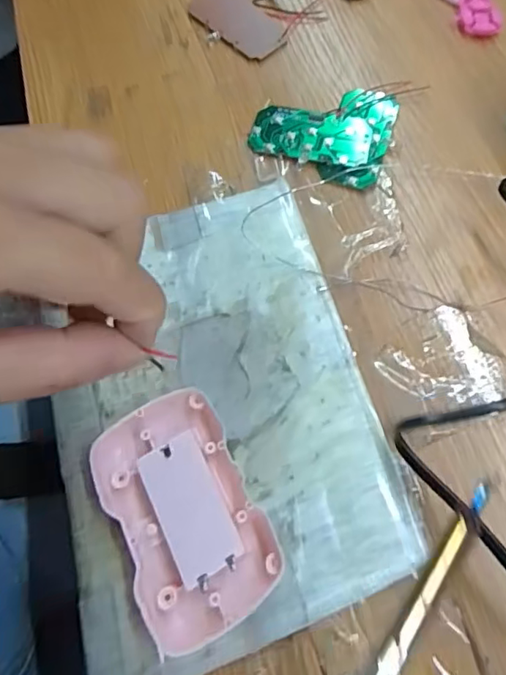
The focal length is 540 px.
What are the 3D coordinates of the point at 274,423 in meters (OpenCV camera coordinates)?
(0.013, 0.035, 0.272)

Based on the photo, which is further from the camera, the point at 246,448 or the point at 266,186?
the point at 266,186

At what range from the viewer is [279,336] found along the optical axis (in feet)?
0.919

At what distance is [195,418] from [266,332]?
2.01 inches

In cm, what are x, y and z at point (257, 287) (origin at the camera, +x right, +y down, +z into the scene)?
(0.4, -2.9, 28.8)

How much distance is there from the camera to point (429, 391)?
0.272 meters

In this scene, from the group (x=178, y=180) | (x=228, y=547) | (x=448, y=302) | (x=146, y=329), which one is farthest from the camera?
(x=178, y=180)

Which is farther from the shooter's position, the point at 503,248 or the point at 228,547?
the point at 503,248

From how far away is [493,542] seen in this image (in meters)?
0.230

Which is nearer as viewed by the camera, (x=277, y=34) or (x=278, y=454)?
(x=278, y=454)

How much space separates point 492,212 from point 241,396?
0.174 meters

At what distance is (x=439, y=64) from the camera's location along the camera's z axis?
318 mm

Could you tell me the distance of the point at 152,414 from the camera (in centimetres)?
27.4

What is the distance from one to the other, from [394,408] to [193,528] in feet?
0.335

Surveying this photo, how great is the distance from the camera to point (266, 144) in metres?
0.312

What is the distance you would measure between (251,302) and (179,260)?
4.6 centimetres

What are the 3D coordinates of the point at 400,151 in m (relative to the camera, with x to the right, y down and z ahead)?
(0.092, -0.115, 0.305)

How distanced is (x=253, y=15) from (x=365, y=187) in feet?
0.535

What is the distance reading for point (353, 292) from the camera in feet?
0.939

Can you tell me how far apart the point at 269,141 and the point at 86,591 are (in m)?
0.235

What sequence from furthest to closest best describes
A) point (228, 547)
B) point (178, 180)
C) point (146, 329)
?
point (178, 180), point (228, 547), point (146, 329)

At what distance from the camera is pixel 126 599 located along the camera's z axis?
26.2 centimetres

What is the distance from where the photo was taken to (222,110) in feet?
1.062
